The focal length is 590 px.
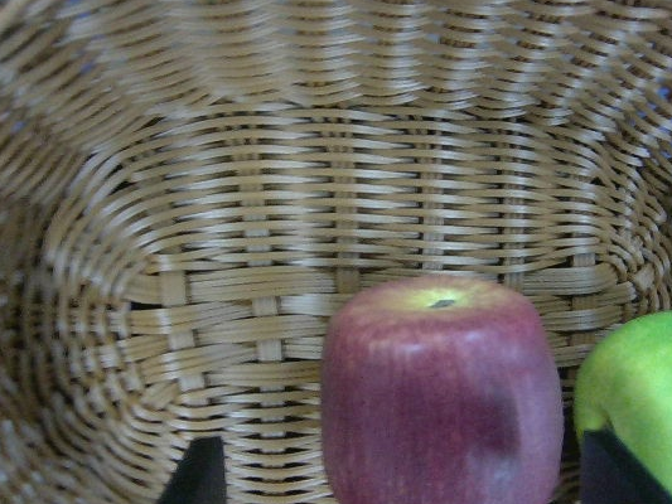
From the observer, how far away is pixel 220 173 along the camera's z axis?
0.21 metres

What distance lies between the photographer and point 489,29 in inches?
7.61

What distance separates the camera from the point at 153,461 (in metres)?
0.22

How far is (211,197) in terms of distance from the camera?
0.690 feet

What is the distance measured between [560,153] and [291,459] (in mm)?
162

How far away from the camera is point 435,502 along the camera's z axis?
16.6cm

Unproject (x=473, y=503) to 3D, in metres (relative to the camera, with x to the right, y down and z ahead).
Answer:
(0.039, 0.071, 0.165)

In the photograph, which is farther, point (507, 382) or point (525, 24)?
point (525, 24)

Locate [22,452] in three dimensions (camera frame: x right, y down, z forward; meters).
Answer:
(-0.106, 0.068, 0.202)

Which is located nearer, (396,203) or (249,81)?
(249,81)

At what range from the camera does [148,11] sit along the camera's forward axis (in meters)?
0.17

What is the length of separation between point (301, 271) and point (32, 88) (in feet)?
0.34

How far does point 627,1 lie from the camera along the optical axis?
18.5 centimetres

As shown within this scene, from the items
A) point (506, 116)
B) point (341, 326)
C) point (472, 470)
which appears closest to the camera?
point (472, 470)

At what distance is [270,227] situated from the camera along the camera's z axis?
8.47 inches

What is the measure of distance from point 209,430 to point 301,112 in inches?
4.78

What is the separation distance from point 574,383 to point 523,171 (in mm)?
91

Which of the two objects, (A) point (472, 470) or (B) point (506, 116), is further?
(B) point (506, 116)

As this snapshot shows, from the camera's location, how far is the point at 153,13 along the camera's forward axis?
0.543ft

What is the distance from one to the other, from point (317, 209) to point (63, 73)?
0.308ft

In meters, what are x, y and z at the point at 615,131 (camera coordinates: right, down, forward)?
(0.116, -0.050, 0.238)

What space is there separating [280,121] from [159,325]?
86 millimetres

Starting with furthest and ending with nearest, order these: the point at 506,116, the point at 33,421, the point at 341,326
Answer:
1. the point at 506,116
2. the point at 33,421
3. the point at 341,326
